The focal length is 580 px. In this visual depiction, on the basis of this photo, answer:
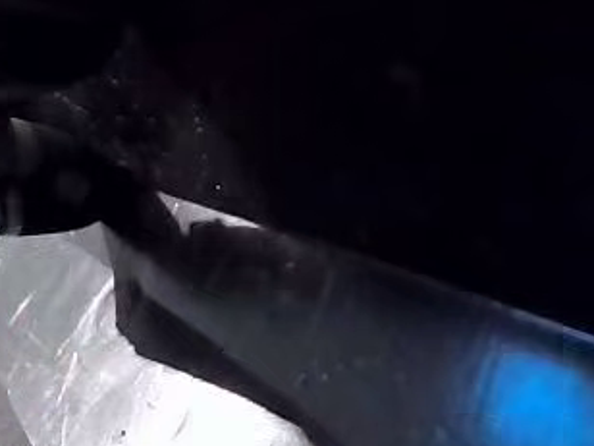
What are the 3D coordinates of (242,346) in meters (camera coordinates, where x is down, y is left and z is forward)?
(0.017, 0.008, 0.081)

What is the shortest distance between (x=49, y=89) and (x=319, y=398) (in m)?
0.05

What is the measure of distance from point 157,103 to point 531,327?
0.06m

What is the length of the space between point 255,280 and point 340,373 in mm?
21

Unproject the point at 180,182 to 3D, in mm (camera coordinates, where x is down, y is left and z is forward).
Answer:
(-7, 19, 96)

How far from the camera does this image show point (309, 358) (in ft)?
0.25

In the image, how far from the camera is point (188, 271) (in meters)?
0.09

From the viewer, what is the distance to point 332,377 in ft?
0.23

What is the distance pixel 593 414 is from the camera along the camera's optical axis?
0.06 meters

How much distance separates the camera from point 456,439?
2.41 inches

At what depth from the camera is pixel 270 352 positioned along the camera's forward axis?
0.08 metres

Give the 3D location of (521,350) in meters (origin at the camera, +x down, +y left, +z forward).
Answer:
(0.014, -0.024, 0.064)

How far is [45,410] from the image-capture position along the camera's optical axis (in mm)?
98

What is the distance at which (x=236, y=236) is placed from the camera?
3.59 inches

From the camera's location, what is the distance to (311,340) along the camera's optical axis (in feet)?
0.25
